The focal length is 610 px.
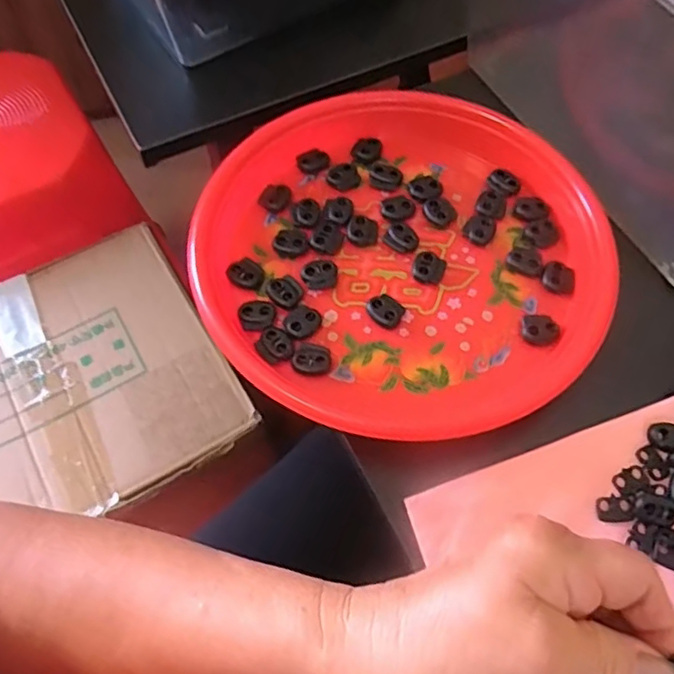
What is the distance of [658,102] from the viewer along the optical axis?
1.376ft

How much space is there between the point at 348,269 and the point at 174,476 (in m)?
0.31

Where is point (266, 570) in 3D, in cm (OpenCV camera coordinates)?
(-3.0, 9.9, 25.7)

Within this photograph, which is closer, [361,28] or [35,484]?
[361,28]

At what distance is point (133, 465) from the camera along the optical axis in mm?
575

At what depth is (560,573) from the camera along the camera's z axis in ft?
0.71

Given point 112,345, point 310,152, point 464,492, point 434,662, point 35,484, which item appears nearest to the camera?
point 434,662

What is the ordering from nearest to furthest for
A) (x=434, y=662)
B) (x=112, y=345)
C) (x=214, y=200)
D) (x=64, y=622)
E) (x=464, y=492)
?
(x=434, y=662) < (x=64, y=622) < (x=464, y=492) < (x=214, y=200) < (x=112, y=345)

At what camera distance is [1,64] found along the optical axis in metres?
0.72

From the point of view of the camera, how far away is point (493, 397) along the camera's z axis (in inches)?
12.68

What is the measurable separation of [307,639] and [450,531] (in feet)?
0.31

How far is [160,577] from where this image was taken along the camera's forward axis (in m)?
0.26

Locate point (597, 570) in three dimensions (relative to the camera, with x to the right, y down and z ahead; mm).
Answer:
(94, 85, 220)

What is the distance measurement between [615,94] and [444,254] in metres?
0.18

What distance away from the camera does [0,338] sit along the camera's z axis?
0.63 metres

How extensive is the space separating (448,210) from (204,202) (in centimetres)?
15.1

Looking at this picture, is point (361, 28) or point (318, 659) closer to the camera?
point (318, 659)

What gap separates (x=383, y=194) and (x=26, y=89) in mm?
541

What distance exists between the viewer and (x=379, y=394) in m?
0.33

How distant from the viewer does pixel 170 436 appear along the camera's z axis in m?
0.59

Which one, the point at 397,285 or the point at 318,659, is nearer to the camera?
the point at 318,659

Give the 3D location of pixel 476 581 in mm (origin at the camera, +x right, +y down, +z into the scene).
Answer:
(49, 87, 216)

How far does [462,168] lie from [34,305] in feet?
1.58
